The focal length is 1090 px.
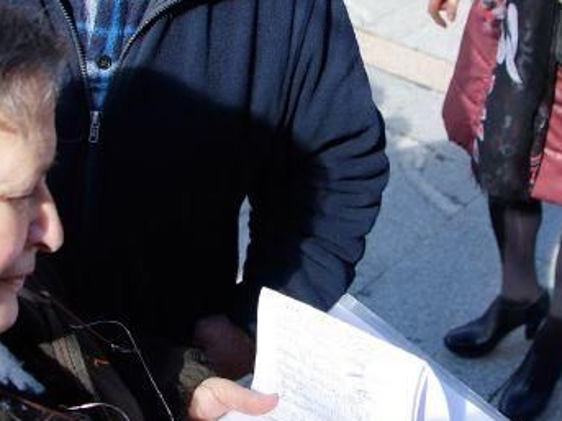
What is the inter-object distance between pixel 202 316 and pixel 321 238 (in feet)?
0.81

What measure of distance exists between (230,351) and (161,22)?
1.85ft

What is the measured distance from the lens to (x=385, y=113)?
163 inches

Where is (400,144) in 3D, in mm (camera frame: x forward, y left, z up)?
(4020, -443, 243)

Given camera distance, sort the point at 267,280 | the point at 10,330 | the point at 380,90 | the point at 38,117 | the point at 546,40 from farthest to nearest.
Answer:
the point at 380,90, the point at 546,40, the point at 267,280, the point at 10,330, the point at 38,117

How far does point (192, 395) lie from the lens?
1592mm

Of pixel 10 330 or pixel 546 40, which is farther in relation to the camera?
pixel 546 40

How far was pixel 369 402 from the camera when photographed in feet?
4.49

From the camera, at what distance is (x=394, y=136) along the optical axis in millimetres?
4081

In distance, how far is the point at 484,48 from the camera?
267cm

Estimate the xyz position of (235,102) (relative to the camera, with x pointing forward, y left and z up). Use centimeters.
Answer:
(165, 7, 16)

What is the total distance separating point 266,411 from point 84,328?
267 millimetres

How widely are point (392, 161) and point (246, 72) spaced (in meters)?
2.30

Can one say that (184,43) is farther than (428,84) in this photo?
No

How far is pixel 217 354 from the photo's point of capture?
1797 mm

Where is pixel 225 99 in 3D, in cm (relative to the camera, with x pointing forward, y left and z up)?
(164, 8, 17)

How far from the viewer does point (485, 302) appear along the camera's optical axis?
3.35 meters

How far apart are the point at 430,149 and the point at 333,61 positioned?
2.30 meters

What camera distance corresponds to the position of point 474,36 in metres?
2.69

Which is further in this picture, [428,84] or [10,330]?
[428,84]

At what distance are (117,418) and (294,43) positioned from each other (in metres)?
0.64

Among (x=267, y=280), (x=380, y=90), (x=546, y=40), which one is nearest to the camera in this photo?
(x=267, y=280)

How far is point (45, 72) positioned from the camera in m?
1.11
